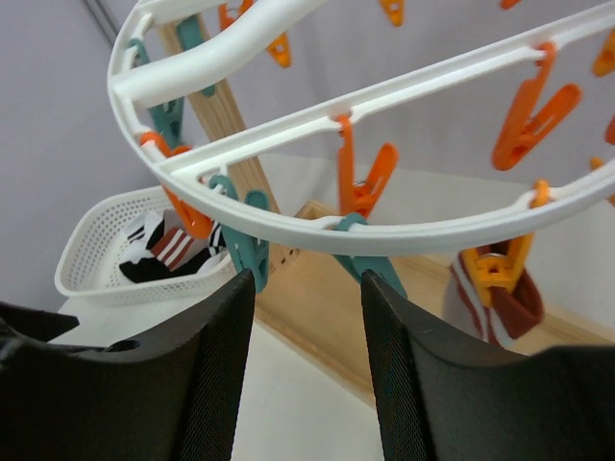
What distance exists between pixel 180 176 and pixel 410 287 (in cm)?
48.8

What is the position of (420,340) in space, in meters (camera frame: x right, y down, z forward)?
(0.023, 0.023, 0.080)

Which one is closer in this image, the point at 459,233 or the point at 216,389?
the point at 216,389

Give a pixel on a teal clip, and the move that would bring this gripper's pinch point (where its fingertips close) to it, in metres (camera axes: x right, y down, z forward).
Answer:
(245, 245), offset (-0.032, -0.011, 0.040)

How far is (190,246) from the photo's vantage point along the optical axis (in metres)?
0.707

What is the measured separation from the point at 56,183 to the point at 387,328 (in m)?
0.841

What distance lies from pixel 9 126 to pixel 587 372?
2.799 ft

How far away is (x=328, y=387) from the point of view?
53.6 centimetres

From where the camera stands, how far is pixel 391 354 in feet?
0.311

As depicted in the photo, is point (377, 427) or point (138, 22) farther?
point (377, 427)

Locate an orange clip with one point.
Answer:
(495, 270)

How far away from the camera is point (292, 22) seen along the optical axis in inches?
8.68

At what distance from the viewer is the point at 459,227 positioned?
15.2cm

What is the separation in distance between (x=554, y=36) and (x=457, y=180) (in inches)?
22.07

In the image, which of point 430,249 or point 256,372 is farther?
point 256,372

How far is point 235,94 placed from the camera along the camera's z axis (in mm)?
789

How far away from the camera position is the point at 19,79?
0.651 metres

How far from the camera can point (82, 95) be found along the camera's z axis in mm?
752

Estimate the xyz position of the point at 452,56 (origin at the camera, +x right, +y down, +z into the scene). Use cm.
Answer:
(20.8, -26.3, 55.3)
